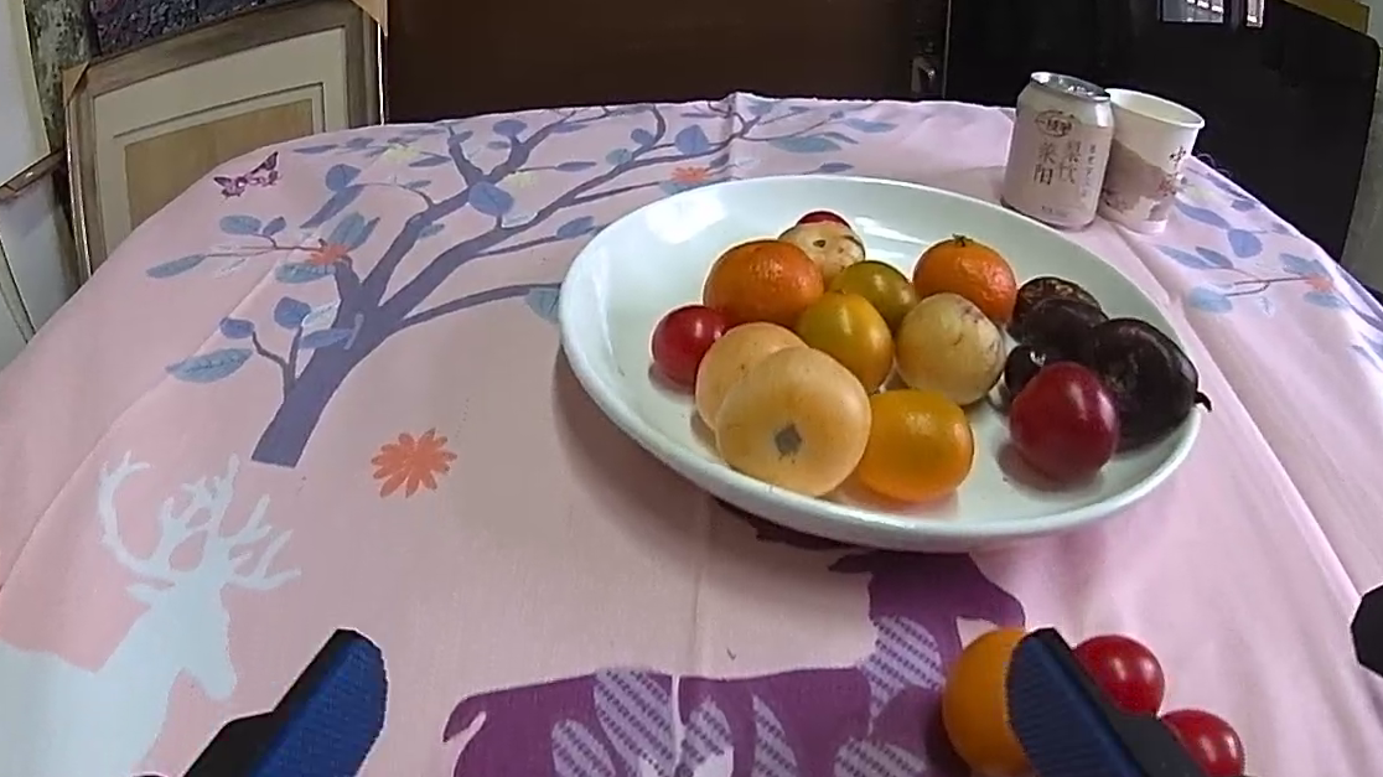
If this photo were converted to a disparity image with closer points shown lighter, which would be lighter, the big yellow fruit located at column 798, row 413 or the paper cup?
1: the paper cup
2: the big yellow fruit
2: the big yellow fruit
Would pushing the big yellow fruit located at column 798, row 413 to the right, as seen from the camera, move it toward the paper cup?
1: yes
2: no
1: yes
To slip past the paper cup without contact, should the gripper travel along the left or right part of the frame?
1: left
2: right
1: left
